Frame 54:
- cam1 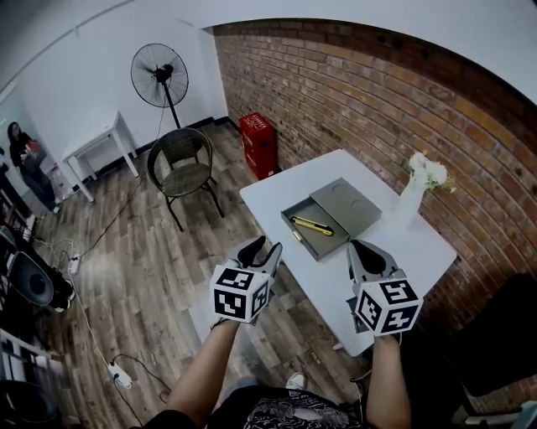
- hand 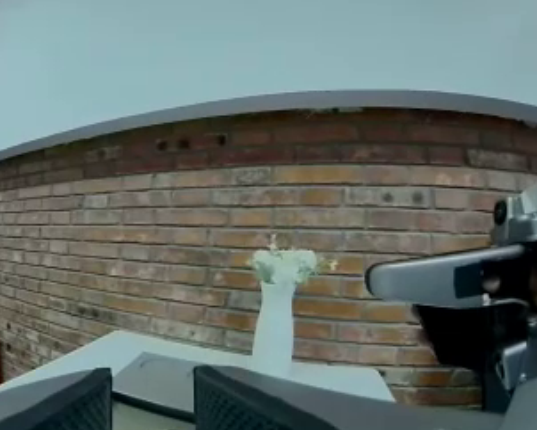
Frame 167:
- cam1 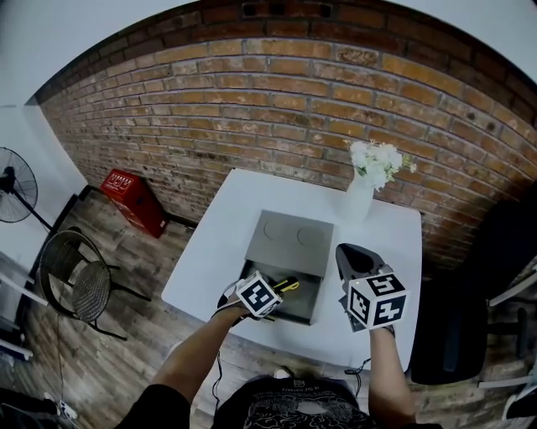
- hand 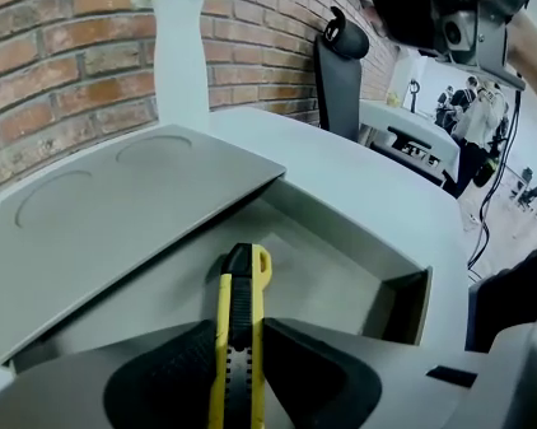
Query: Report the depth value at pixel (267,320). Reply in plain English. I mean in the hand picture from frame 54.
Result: Looks like 59.1 cm.
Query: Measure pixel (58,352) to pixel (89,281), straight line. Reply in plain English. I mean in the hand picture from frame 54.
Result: I'd say 36.3 cm.
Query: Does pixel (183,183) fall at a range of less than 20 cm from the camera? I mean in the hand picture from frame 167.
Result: Yes
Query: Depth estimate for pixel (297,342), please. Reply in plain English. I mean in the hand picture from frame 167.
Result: Pixel (297,342) sits about 6.8 cm away.
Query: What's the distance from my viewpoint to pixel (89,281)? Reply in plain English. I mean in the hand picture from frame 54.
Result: It's about 75.5 cm away.
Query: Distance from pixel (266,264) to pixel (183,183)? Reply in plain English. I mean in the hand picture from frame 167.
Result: I'd say 8.3 cm.
